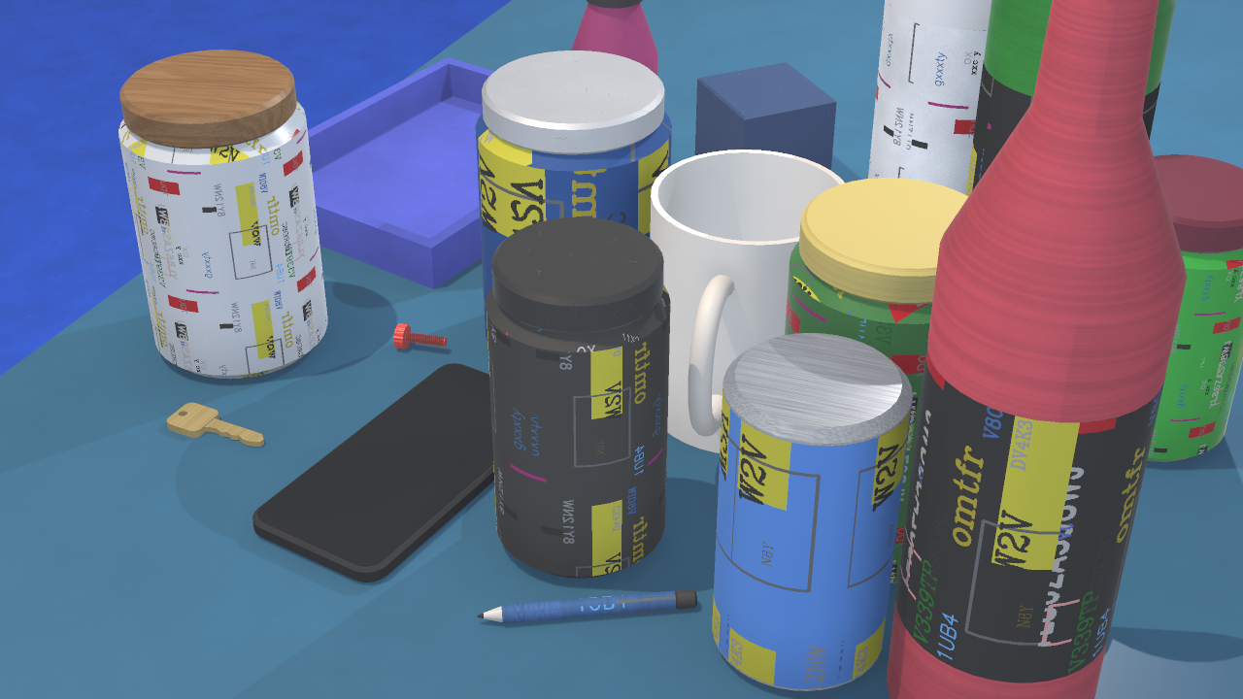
The jar at pixel x=224, y=212 lies at roughly twenty-nine inches from the camera.
The actual distance between the jar at pixel x=224, y=212 and the pen at pixel x=592, y=607 is close to ten inches.
The z-distance from the camera to the pen at pixel x=592, y=607 is twenty-six inches.
The camera is separated from the cube at pixel x=765, y=114 by thirty-six inches.
The surface at x=588, y=249 sits twenty-five inches from the camera.
The depth at the surface at x=710, y=578 is twenty-seven inches.
Out of the surface at x=720, y=144 and the surface at x=650, y=227, closest to the camera is the surface at x=650, y=227.
